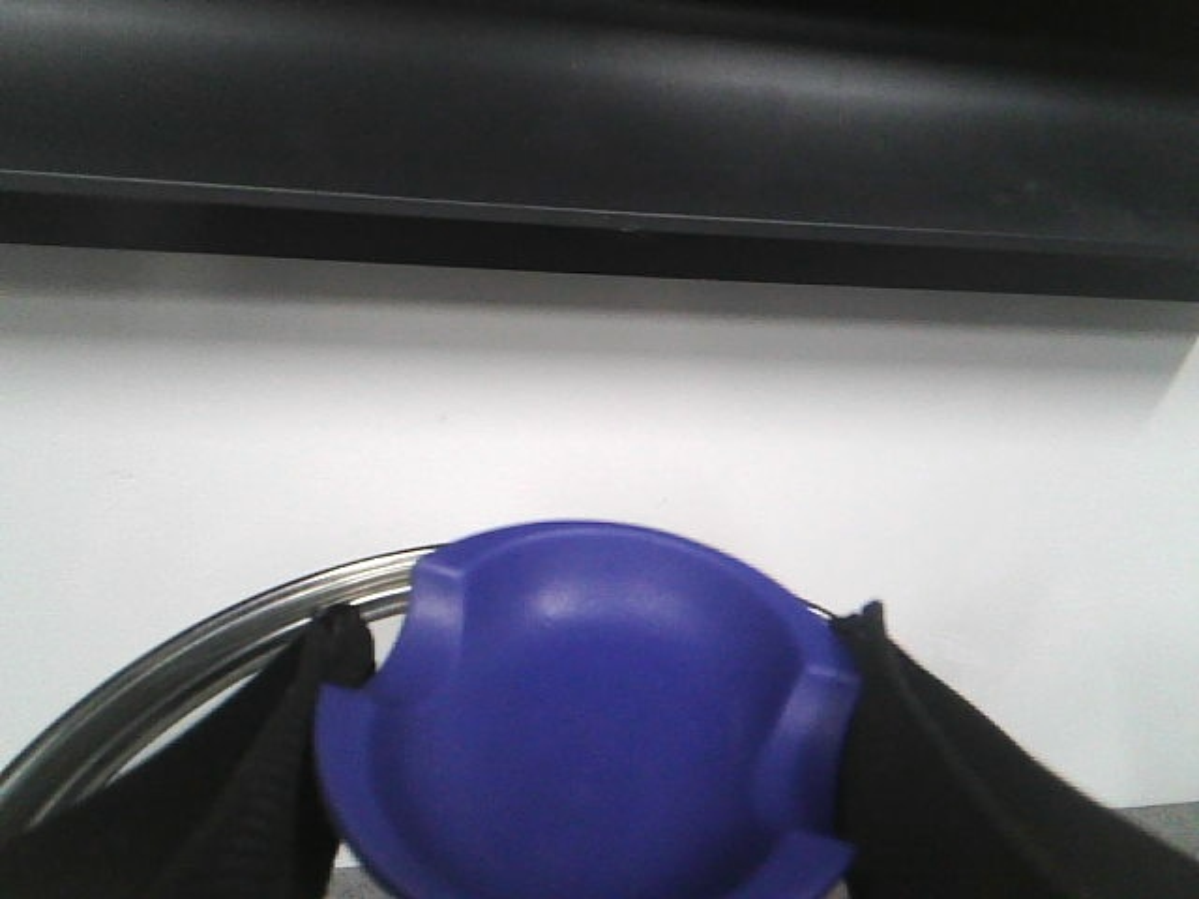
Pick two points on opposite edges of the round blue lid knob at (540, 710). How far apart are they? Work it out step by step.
Actual size ≈ 5.7 cm
Edges: (317, 710), (851, 710)
Size in the image = 851 - 317 = 534 px
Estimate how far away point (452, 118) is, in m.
0.314
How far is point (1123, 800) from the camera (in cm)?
53.5
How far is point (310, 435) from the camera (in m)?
0.386
